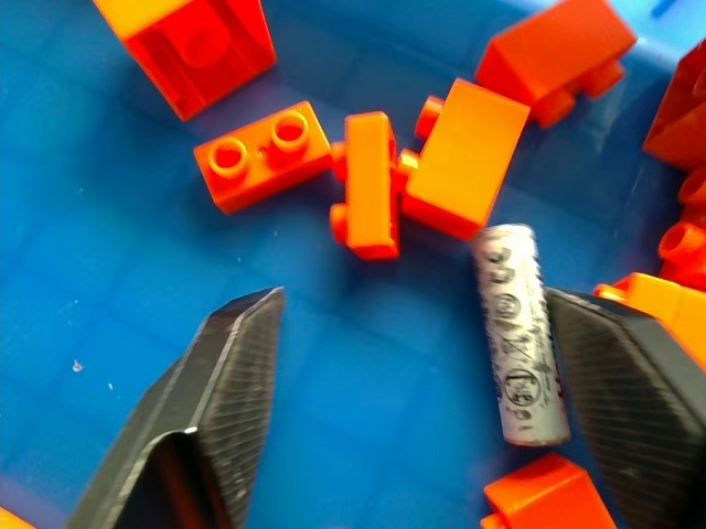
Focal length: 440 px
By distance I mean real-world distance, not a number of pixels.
What's the straight distance from the spot at (32, 319) over to the spot at (463, 191)? No need to be exact.
Roughly 11cm.
Estimate the camera's range to the orange brick seen at (464, 161). No need to be exact.
Close to 10cm.
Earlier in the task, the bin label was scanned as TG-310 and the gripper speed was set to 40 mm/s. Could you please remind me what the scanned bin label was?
TG-310
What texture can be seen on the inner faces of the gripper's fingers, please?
Fine ridges
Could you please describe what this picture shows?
Dark gripper fingers reach over a blue surface scattered with red and orange toy bricks and a pale cylinder with black printing.
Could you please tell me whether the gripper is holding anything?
No, its fingers are open with nothing clasped between them, though the right one is right beside a pale cylinder.
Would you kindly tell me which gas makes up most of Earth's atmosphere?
Nitrogen
